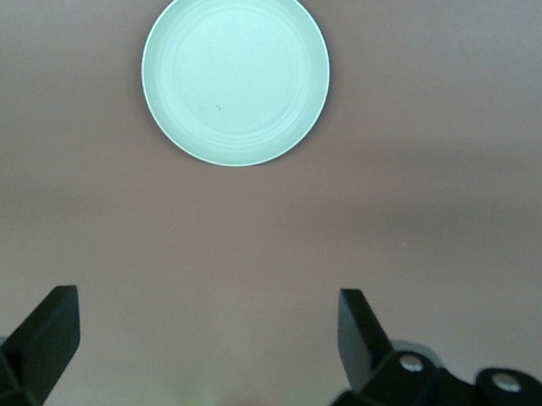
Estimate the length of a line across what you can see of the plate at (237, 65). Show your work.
Physical size ≈ 22.4 cm
Edges: (142, 72), (328, 72)
Size in the image = 328 − 142 = 186 px
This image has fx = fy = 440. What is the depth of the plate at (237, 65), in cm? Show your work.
Distance = focal length × physical size ÷ size in the image = 440 × 22.4 ÷ 186 = 53.0 cm
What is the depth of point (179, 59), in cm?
54.4
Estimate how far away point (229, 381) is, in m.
0.642
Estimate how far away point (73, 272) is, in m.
0.615
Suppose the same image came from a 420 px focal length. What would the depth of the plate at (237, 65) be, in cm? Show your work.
Distance = focal length × physical size ÷ size in the image = 420 × 22.4 ÷ 186 = 50.6 cm
